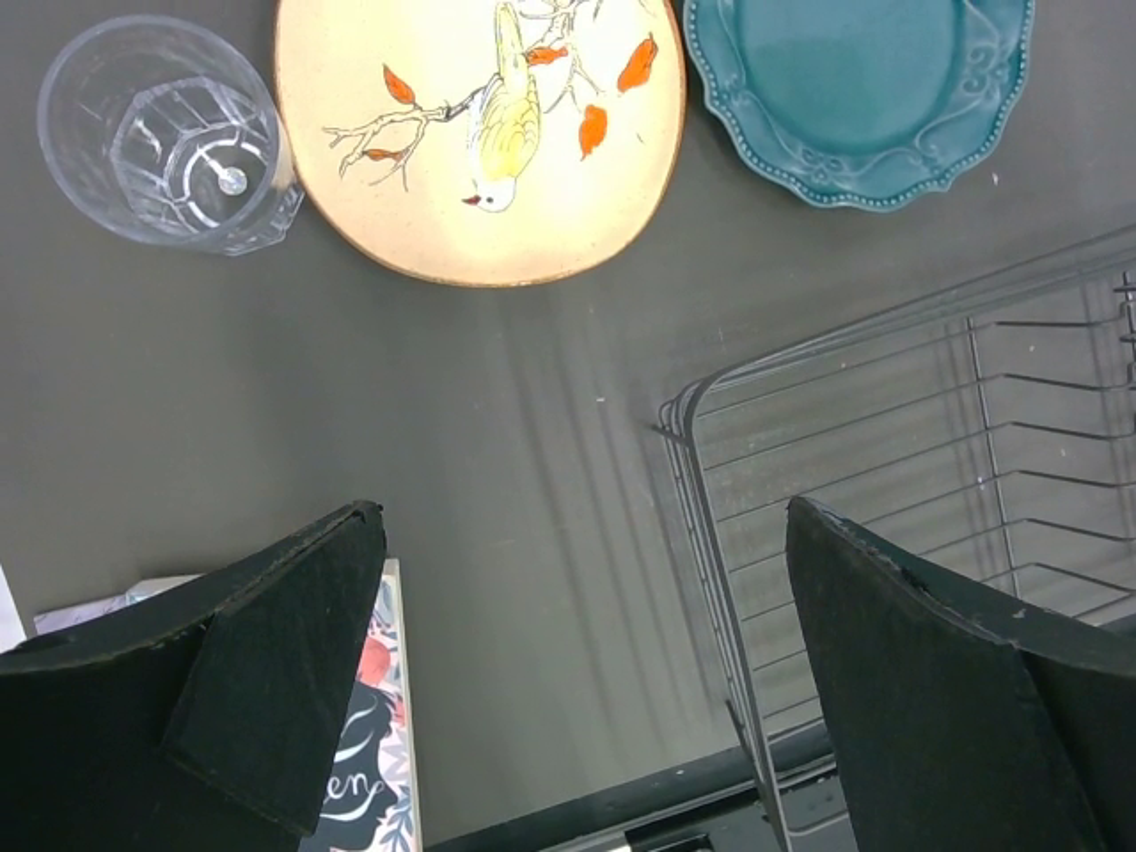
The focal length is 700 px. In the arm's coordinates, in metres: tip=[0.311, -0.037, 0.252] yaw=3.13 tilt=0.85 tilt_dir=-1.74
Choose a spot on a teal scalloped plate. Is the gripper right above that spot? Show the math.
Teal scalloped plate: pixel (858, 102)
Going straight down, the gripper lands at: (512, 447)
Error right in the picture ≈ 0.195 m
Error up in the picture ≈ 0.194 m
Picture right, in the arm's axes = (cos(yaw), sin(yaw)) = (cos(3.13), sin(3.13)) = (-1.000, 0.012)
Picture up, in the arm's axes = (-sin(yaw), cos(yaw)) = (-0.012, -1.000)
Move = error right · picture right + error up · picture up = 0.195 · (-1.000, 0.012) + 0.194 · (-0.012, -1.000) = (-0.197, -0.192) m
Target = tip + move = (0.311, -0.037) + (-0.197, -0.192) = (0.114, -0.229) m
Length of the move = √((-0.197)² + (-0.192)²) = 0.275 m
Lined up (within 0.02 m)? 0.275 ≥ 0.02, so no
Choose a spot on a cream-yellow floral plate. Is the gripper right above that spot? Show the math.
Cream-yellow floral plate: pixel (487, 142)
Going straight down, the gripper lands at: (512, 447)
Error right in the picture ≈ -0.014 m
Error up in the picture ≈ 0.158 m
Picture right, in the arm's axes = (cos(yaw), sin(yaw)) = (cos(3.13), sin(3.13)) = (-1.000, 0.012)
Picture up, in the arm's axes = (-sin(yaw), cos(yaw)) = (-0.012, -1.000)
Move = error right · picture right + error up · picture up = -0.014 · (-1.000, 0.012) + 0.158 · (-0.012, -1.000) = (0.012, -0.158) m
Target = tip + move = (0.311, -0.037) + (0.012, -0.158) = (0.323, -0.195) m
Length of the move = √(0.012² + (-0.158)²) = 0.158 m
Lined up (within 0.02 m)? 0.158 ≥ 0.02, so no
